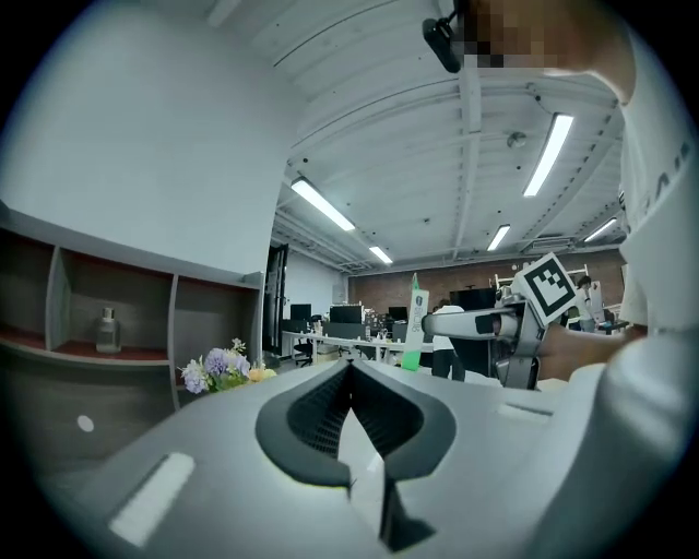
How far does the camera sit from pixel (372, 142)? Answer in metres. About 1.417 m.
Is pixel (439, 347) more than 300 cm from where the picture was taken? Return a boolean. False
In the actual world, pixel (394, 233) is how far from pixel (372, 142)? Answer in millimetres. About 2162 mm.
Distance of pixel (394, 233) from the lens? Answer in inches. About 133.7 in.
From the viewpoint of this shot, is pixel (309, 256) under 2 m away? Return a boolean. False
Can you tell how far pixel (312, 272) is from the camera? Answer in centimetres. About 452.4 cm.
